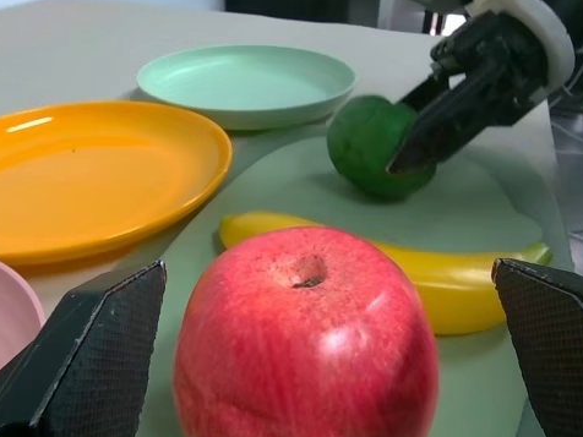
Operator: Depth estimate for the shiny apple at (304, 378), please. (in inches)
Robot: 3.9 in or so.
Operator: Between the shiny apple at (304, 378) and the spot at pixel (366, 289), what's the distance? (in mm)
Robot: Just about 26 mm.
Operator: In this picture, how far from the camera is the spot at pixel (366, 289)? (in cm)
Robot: Depth: 11.1 cm.
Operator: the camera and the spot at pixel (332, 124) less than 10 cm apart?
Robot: No.
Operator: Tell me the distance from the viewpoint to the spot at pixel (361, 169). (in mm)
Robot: About 261 mm from the camera.
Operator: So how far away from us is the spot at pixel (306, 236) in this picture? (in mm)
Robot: Around 129 mm.
